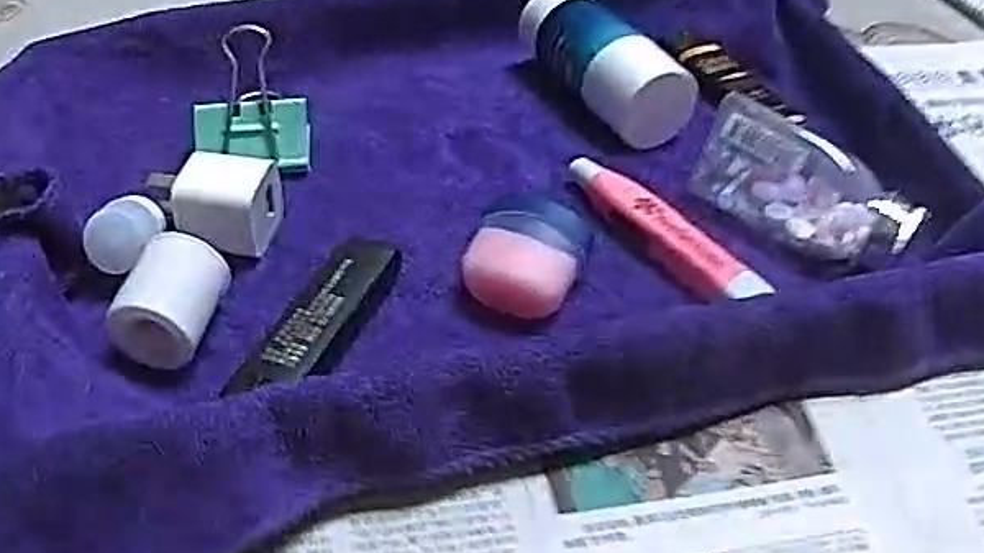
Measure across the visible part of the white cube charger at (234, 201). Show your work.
Physical span: about 3.7 cm
Opposite edges: (179, 172), (279, 225)
Span in the image = sqrt((279 - 179)^2 + (225 - 172)^2) = 113 px
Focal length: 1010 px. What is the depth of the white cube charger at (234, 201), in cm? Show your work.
Depth = focal length * physical span / span in the image = 1010 * 3.7 / 113 = 33.1 cm
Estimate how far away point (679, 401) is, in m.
0.280
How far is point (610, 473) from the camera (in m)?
0.281
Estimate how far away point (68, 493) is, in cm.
24.9
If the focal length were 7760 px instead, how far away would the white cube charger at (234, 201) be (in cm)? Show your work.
Depth = focal length * physical span / span in the image = 7760 * 3.7 / 113 = 254.1 cm
